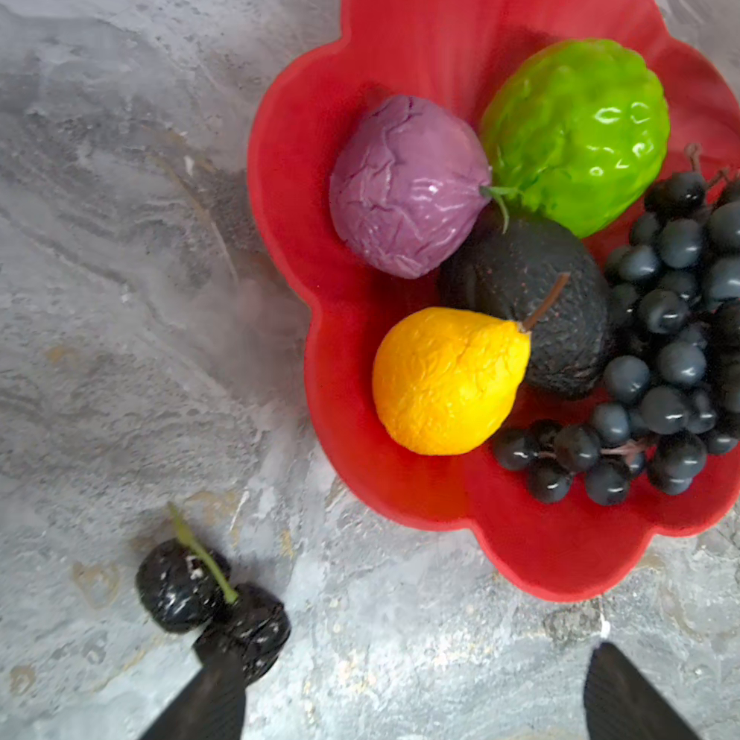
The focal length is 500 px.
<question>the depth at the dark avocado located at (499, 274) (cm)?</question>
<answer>about 18.8 cm</answer>
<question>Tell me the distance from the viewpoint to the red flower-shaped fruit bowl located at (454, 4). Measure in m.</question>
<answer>about 0.203 m</answer>
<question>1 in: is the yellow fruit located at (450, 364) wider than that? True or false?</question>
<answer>true</answer>
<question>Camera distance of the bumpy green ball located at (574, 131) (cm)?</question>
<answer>about 19.0 cm</answer>
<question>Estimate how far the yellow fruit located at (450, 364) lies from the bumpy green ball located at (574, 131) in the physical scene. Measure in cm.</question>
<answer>about 9.9 cm</answer>
